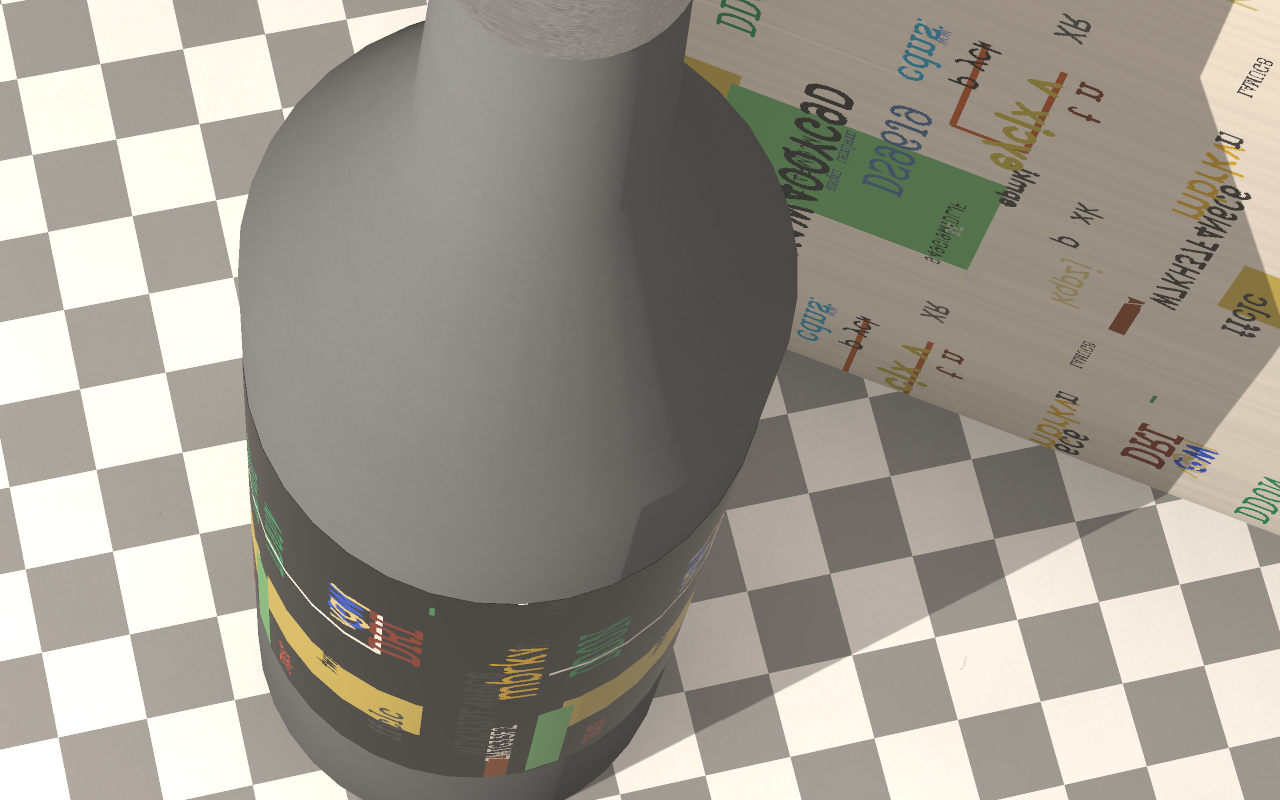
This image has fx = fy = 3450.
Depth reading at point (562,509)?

0.453 m.

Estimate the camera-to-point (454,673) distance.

0.527 m.

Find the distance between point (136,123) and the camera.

0.670 m.

